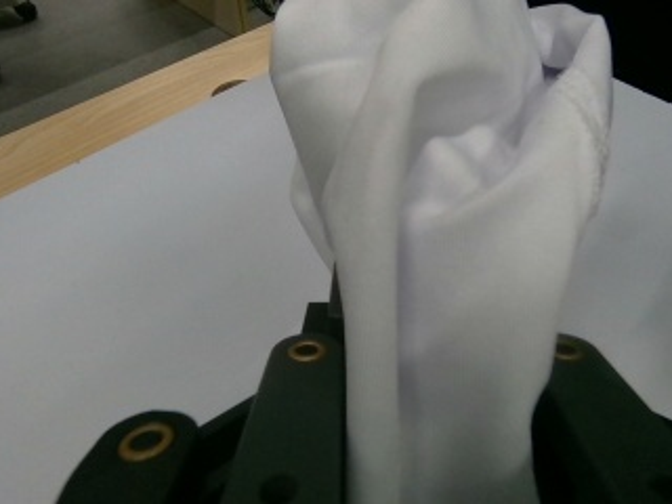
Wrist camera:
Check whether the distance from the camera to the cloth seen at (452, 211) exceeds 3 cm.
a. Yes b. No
a. Yes

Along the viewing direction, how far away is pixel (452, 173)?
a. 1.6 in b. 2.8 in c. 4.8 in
b. 2.8 in

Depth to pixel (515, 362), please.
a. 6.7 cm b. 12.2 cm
a. 6.7 cm

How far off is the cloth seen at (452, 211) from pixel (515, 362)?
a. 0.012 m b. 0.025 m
b. 0.025 m

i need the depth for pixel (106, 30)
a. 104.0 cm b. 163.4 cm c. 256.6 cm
b. 163.4 cm

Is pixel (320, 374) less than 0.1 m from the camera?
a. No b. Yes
b. Yes

